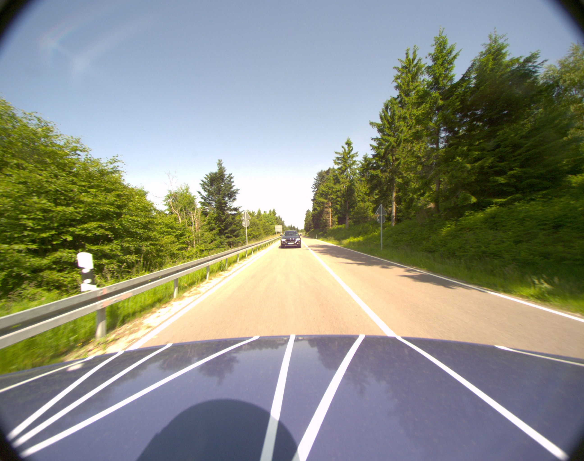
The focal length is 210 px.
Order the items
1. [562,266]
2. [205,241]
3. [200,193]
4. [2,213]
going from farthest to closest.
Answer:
1. [200,193]
2. [205,241]
3. [562,266]
4. [2,213]

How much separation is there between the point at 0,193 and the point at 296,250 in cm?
1525

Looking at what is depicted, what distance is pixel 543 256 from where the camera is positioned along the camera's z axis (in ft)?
22.9

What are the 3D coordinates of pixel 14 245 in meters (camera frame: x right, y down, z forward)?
(-8.19, 0.39, 6.02)

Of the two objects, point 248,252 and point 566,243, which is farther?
point 248,252

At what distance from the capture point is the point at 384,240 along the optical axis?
18.0 metres

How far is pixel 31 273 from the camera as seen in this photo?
5360 mm

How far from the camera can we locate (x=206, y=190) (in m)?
30.1

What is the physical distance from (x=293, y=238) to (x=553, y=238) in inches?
589

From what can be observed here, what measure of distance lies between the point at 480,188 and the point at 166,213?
27796 mm

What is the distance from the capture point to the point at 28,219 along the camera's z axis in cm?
550

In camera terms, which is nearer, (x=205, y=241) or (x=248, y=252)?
(x=248, y=252)

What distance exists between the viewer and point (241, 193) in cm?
3129

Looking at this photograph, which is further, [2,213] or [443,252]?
[443,252]

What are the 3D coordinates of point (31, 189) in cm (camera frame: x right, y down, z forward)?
(-729, -119, 570)

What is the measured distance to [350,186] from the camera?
1507 inches

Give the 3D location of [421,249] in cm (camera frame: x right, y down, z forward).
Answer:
(786, 103, 1258)

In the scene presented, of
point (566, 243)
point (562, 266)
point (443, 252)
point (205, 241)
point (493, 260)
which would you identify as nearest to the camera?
point (562, 266)

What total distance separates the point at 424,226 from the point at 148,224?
17756 mm

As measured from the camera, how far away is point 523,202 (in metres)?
11.1

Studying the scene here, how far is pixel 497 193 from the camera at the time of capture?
14673 mm

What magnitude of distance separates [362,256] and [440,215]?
5.96 meters

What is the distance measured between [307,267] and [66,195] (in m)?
8.73
